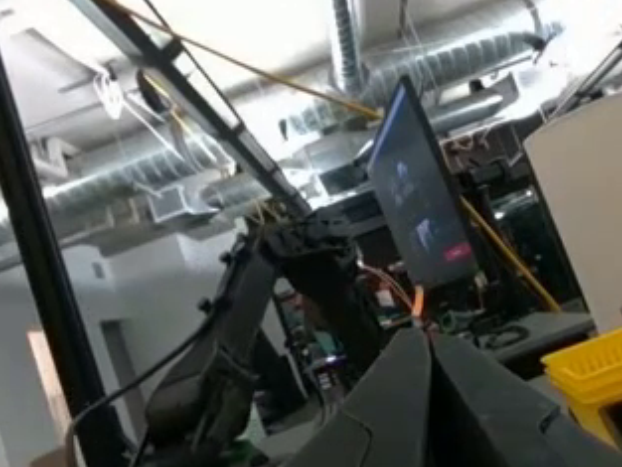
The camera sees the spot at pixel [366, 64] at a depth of 411.3 cm.
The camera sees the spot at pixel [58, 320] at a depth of 75.9 cm.
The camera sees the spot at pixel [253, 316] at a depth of 58.1 cm.
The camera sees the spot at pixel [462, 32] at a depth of 405.8 cm.
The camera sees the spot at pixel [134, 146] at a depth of 420.0 cm.
